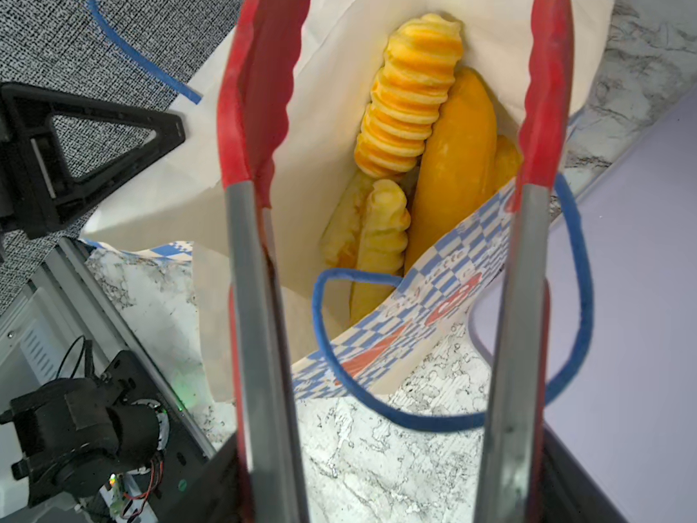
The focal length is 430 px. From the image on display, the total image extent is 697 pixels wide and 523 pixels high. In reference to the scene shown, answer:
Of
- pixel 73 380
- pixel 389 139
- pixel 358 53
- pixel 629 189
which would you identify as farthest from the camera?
pixel 73 380

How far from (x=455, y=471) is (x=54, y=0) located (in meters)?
0.645

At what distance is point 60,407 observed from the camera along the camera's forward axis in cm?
43.1

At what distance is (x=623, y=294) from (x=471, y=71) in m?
0.236

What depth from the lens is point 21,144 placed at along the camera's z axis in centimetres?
21.6

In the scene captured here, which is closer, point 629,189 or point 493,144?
point 493,144

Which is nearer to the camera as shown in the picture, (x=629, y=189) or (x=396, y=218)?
(x=396, y=218)

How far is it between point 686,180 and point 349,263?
0.327m

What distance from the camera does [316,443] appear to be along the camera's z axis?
472mm

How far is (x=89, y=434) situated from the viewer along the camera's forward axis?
1.407 feet

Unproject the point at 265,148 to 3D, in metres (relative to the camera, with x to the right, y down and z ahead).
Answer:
(-0.020, -0.026, 0.106)

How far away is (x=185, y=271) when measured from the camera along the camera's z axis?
0.587 metres

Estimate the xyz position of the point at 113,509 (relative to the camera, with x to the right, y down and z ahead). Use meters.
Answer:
(-0.251, 0.248, 0.537)

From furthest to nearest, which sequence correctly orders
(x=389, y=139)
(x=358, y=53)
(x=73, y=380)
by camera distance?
(x=73, y=380) → (x=389, y=139) → (x=358, y=53)

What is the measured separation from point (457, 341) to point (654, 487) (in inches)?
7.48

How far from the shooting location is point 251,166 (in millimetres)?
100

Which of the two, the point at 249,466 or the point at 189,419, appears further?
the point at 189,419

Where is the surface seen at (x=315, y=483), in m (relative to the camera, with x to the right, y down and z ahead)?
(-0.029, 0.202, 0.464)

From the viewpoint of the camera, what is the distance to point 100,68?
58.3 cm

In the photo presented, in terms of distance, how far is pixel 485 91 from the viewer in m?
0.346

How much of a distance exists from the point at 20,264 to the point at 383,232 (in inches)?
23.19

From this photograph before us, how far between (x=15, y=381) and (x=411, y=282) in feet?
2.212

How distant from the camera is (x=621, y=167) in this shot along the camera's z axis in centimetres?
39.8
